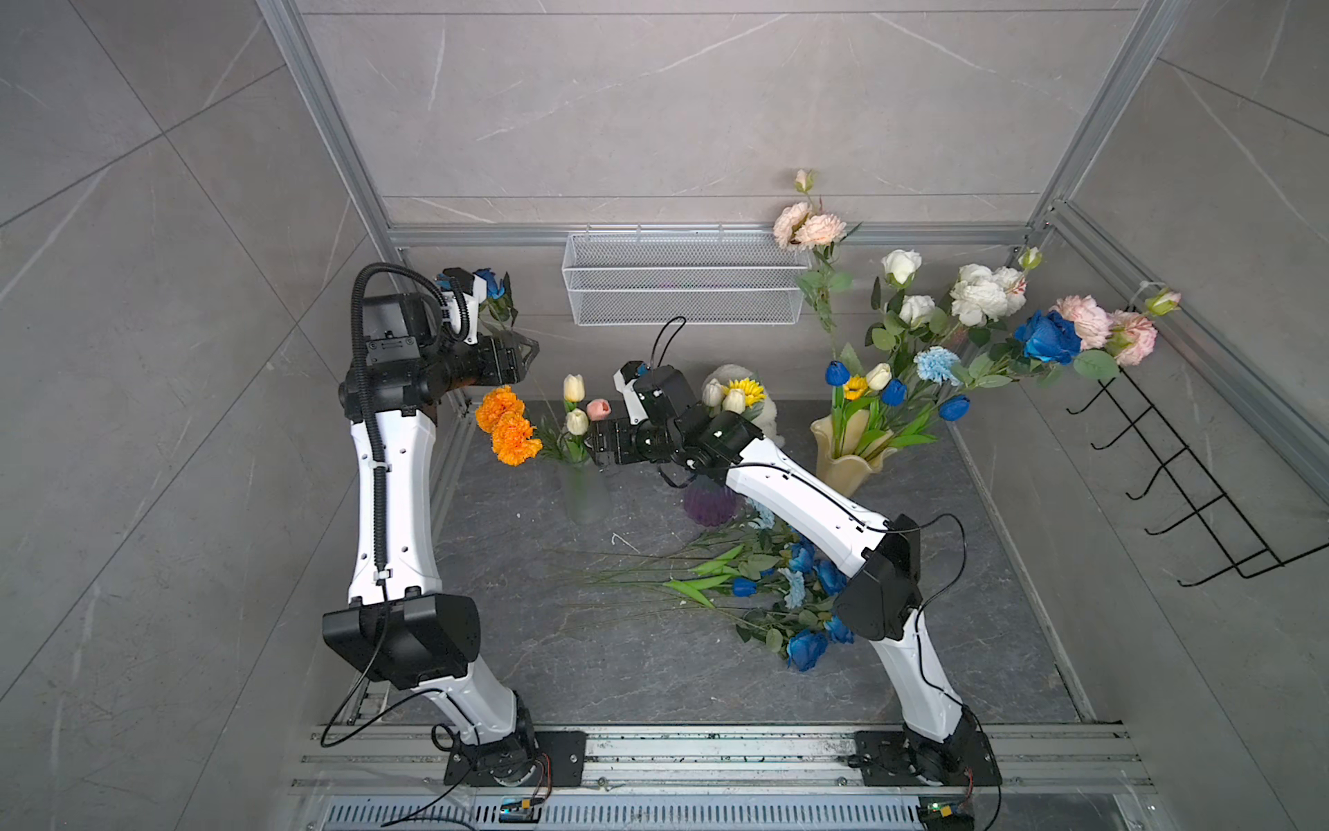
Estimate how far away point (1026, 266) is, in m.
0.752
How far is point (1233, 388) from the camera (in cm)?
59.4
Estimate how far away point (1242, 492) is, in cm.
61.9
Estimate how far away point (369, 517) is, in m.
0.452
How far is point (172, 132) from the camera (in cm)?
55.7
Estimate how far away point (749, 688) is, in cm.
82.1
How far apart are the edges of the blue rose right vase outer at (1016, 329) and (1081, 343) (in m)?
0.071
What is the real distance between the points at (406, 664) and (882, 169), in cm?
98.4
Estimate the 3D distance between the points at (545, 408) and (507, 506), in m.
0.294
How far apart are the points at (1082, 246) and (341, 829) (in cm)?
141.9
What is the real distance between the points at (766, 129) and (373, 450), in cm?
74.7
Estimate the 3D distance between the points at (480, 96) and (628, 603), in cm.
86.1
